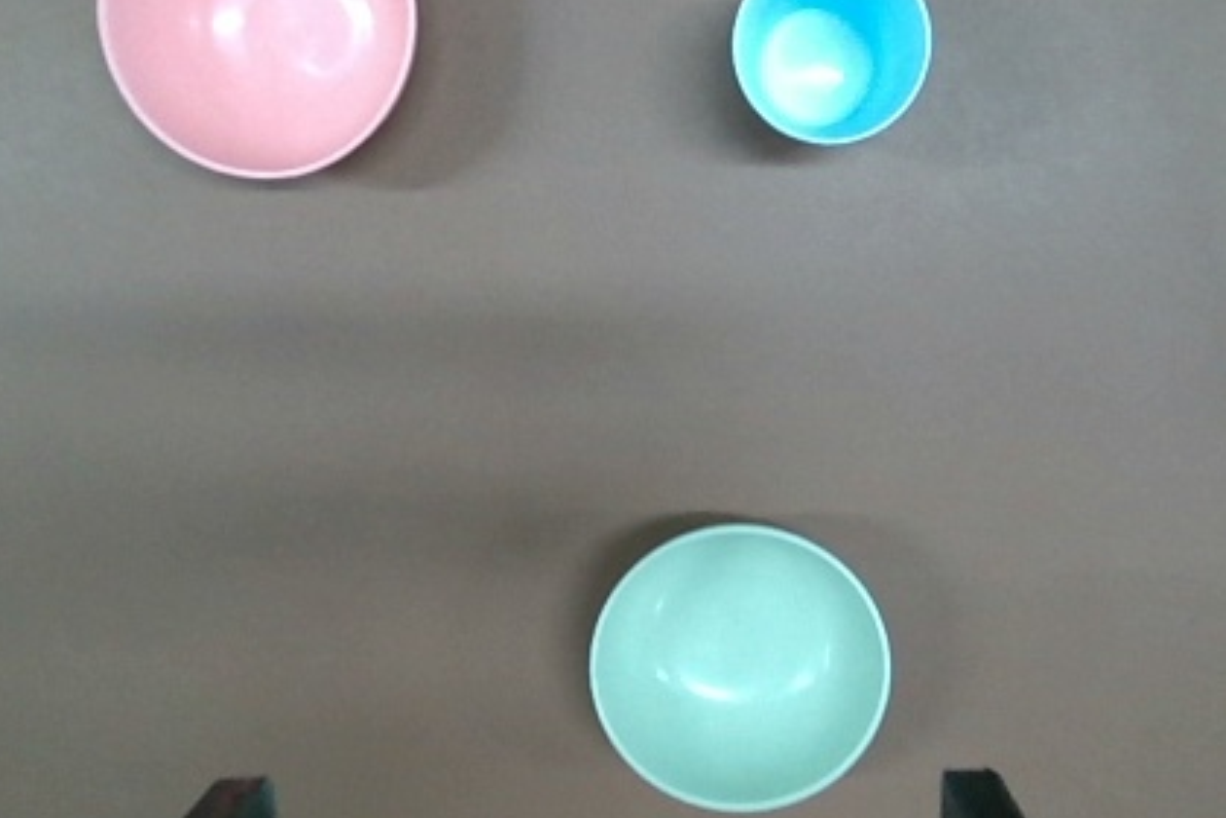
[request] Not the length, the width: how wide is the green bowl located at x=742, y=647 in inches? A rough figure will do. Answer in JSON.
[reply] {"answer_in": 5}
